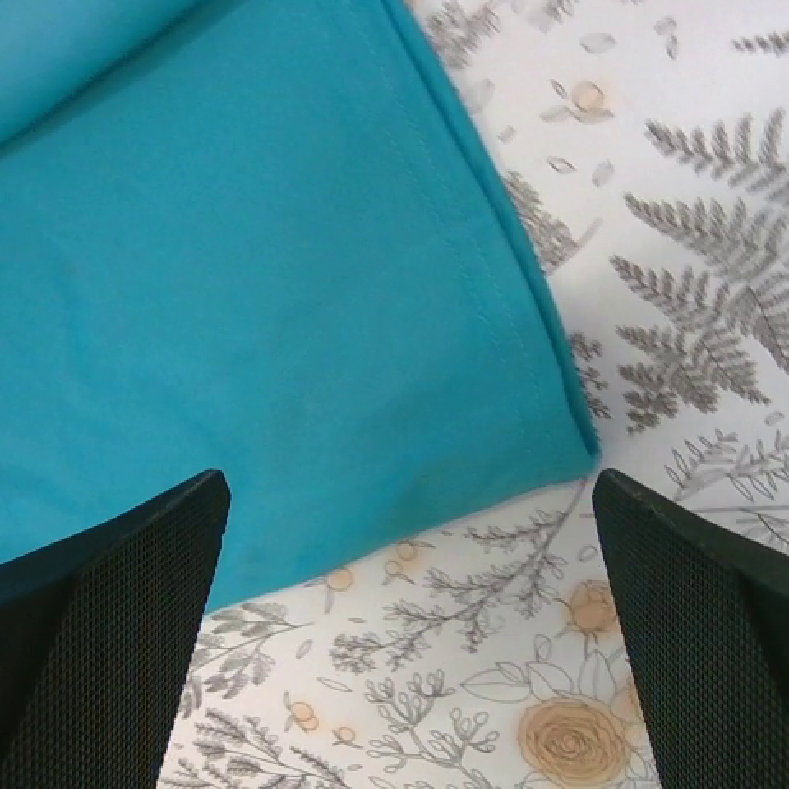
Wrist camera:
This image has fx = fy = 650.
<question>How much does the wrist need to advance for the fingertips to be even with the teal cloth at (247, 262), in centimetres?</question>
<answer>~9.5 cm</answer>
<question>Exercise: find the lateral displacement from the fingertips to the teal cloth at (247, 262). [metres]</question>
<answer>Left: 0.056 m</answer>
